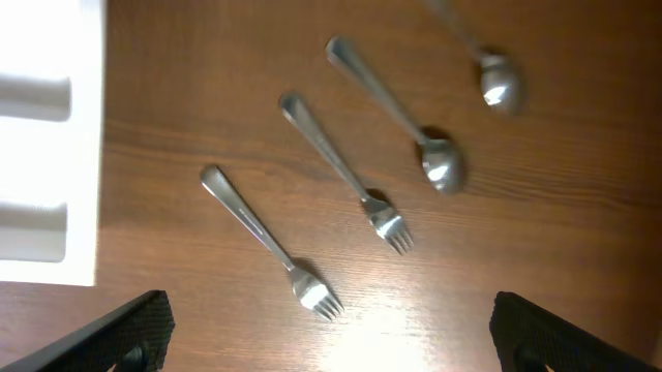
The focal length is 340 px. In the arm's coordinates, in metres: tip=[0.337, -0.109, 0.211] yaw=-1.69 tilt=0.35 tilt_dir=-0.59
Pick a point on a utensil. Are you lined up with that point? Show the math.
Utensil: at (442, 158)
Going straight down, the gripper lands at: (290, 195)
Offset right in the picture ≈ 0.142 m
Offset up in the picture ≈ 0.035 m
Picture right, in the arm's axes = (cos(yaw), sin(yaw)) = (cos(-1.69), sin(-1.69)) = (-0.119, -0.993)
Picture up, in the arm's axes = (-sin(yaw), cos(yaw)) = (0.993, -0.119)
Move = offset right × picture right + offset up × picture up = 0.142 × (-0.119, -0.993) + 0.035 × (0.993, -0.119) = (0.018, -0.145) m
New position = tip + move = (0.337, -0.109) + (0.018, -0.145) = (0.355, -0.254) m
Distance to move = √(0.018² + (-0.145)²) = 0.146 m
Lined up (within 0.02 m)? 0.146 ≥ 0.02, so no
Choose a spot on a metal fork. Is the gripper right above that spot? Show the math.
Metal fork: at (316, 298)
Going straight down, the gripper lands at: (290, 195)
Offset right in the picture ≈ 0.024 m
Offset up in the picture ≈ -0.100 m
Picture right, in the arm's axes = (cos(yaw), sin(yaw)) = (cos(-1.69), sin(-1.69)) = (-0.119, -0.993)
Picture up, in the arm's axes = (-sin(yaw), cos(yaw)) = (0.993, -0.119)
Move = offset right × picture right + offset up × picture up = 0.024 × (-0.119, -0.993) + (-0.100) × (0.993, -0.119) = (-0.102, -0.012) m
New position = tip + move = (0.337, -0.109) + (-0.102, -0.012) = (0.235, -0.121) m
Distance to move = √((-0.102)² + (-0.012)²) = 0.103 m
Lined up (within 0.02 m)? 0.103 ≥ 0.02, so no
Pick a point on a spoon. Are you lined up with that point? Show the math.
Spoon: at (502, 83)
Going straight down, the gripper lands at: (290, 195)
Offset right in the picture ≈ 0.200 m
Offset up in the picture ≈ 0.107 m
Picture right, in the arm's axes = (cos(yaw), sin(yaw)) = (cos(-1.69), sin(-1.69)) = (-0.119, -0.993)
Picture up, in the arm's axes = (-sin(yaw), cos(yaw)) = (0.993, -0.119)
Move = offset right × picture right + offset up × picture up = 0.200 × (-0.119, -0.993) + 0.107 × (0.993, -0.119) = (0.082, -0.211) m
New position = tip + move = (0.337, -0.109) + (0.082, -0.211) = (0.419, -0.320) m
Distance to move = √(0.082² + (-0.211)²) = 0.226 m
Lined up (within 0.02 m)? 0.226 ≥ 0.02, so no
